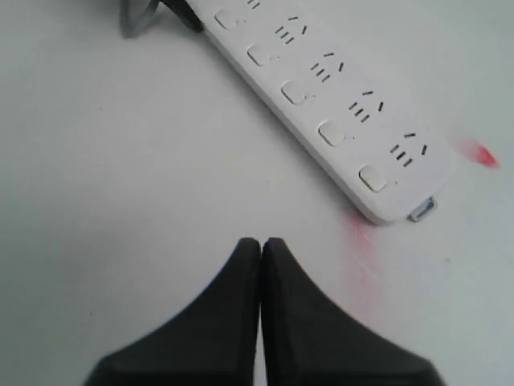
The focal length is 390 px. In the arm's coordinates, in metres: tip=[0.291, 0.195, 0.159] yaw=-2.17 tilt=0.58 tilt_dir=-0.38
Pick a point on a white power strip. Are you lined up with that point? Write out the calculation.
White power strip: pixel (389, 165)
Spot straight below the gripper: (286, 271)
Gap right in the image: about 0.071 m
Gap up in the image: about 0.073 m
Image right, in the arm's axes = (cos(yaw), sin(yaw)) = (cos(-2.17), sin(-2.17)) = (-0.564, -0.826)
Image up, in the arm's axes = (-sin(yaw), cos(yaw)) = (0.826, -0.564)
Move = gap right * image right + gap up * image up = 0.071 * (-0.564, -0.826) + 0.073 * (0.826, -0.564) = (0.020, -0.100) m
Target = tip + move = (0.291, 0.195) + (0.020, -0.100) = (0.311, 0.095) m
Length of the move = sqrt(0.020^2 + (-0.100)^2) = 0.102 m
Lined up (within 0.02 m)? 0.102 >= 0.02, so no
